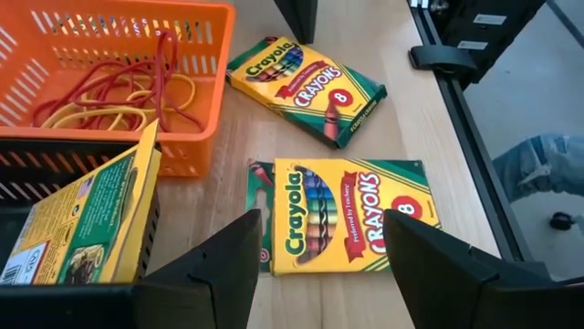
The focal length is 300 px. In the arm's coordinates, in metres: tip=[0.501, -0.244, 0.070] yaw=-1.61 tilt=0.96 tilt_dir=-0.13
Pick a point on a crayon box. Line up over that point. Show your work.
Crayon box: at (305, 86)
Where the gripper would land: (300, 264)
Gap right in the picture ≈ 0.004 m
Gap up in the picture ≈ 0.136 m
Picture right, in the arm's axes = (cos(yaw), sin(yaw)) = (cos(-1.61), sin(-1.61)) = (-0.039, -0.999)
Picture up, in the arm's axes = (-sin(yaw), cos(yaw)) = (0.999, -0.039)
Move = gap right · picture right + gap up · picture up = 0.004 · (-0.039, -0.999) + 0.136 · (0.999, -0.039) = (0.136, -0.009) m
Goal = tip + move = (0.501, -0.244) + (0.136, -0.009) = (0.637, -0.253) m
Length of the move = √(0.136² + (-0.009)²) = 0.136 m
Already lined up (within 0.02 m)? 0.136 ≥ 0.02, so no
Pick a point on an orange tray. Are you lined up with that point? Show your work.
Orange tray: at (61, 35)
Where the gripper would land: (300, 264)
Gap right in the picture ≈ -0.169 m
Gap up in the picture ≈ 0.144 m
Picture right, in the arm's axes = (cos(yaw), sin(yaw)) = (cos(-1.61), sin(-1.61)) = (-0.039, -0.999)
Picture up, in the arm's axes = (-sin(yaw), cos(yaw)) = (0.999, -0.039)
Move = gap right · picture right + gap up · picture up = -0.169 · (-0.039, -0.999) + 0.144 · (0.999, -0.039) = (0.150, 0.163) m
Goal = tip + move = (0.501, -0.244) + (0.150, 0.163) = (0.651, -0.081) m
Length of the move = √(0.150² + 0.163²) = 0.222 m
Lined up (within 0.02 m)? 0.222 ≥ 0.02, so no
